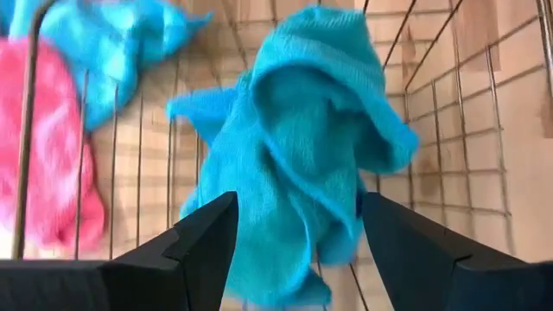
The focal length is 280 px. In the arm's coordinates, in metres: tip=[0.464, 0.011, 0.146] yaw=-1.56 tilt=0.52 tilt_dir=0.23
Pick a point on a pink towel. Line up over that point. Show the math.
Pink towel: at (50, 231)
Where the gripper would land: (310, 204)
Error right in the picture ~ -0.241 m
Error up in the picture ~ -0.026 m
Picture right, in the arm's axes = (cos(yaw), sin(yaw)) = (cos(-1.56), sin(-1.56)) = (0.011, -1.000)
Picture up, in the arm's axes = (-sin(yaw), cos(yaw)) = (1.000, 0.011)
Move = error right * picture right + error up * picture up = -0.241 * (0.011, -1.000) + (-0.026) * (1.000, 0.011) = (-0.029, 0.241) m
Target = tip + move = (0.464, 0.011) + (-0.029, 0.241) = (0.435, 0.252) m
Length of the move = sqrt((-0.029)**2 + 0.241**2) = 0.243 m
Lined up already (within 0.02 m)? 0.243 >= 0.02, so no
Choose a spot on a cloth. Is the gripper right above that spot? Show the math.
Cloth: at (114, 37)
Where the gripper would land: (310, 204)
Error right in the picture ~ -0.195 m
Error up in the picture ~ 0.167 m
Picture right, in the arm's axes = (cos(yaw), sin(yaw)) = (cos(-1.56), sin(-1.56)) = (0.011, -1.000)
Picture up, in the arm's axes = (-sin(yaw), cos(yaw)) = (1.000, 0.011)
Move = error right * picture right + error up * picture up = -0.195 * (0.011, -1.000) + 0.167 * (1.000, 0.011) = (0.165, 0.197) m
Target = tip + move = (0.464, 0.011) + (0.165, 0.197) = (0.629, 0.208) m
Length of the move = sqrt(0.165**2 + 0.197**2) = 0.257 m
Lined up (within 0.02 m)? 0.257 >= 0.02, so no
